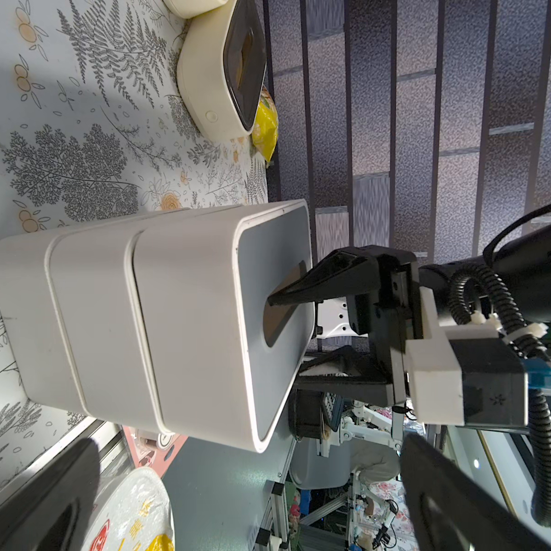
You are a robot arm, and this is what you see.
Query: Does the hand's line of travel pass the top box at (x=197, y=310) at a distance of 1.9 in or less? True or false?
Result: True
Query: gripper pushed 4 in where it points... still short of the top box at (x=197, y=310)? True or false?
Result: False
